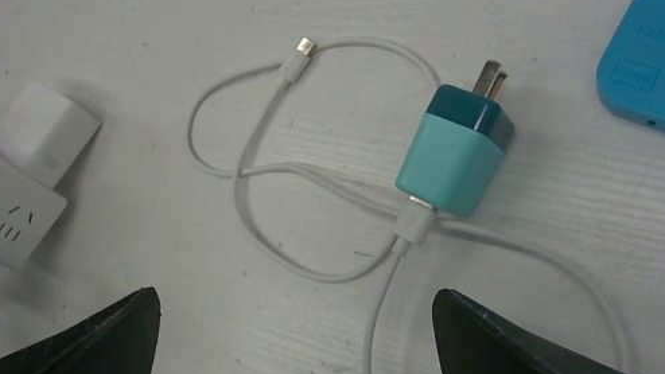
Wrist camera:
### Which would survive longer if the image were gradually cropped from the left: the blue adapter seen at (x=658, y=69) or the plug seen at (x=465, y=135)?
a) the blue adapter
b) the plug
a

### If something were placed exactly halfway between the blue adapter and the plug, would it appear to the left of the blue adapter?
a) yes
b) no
a

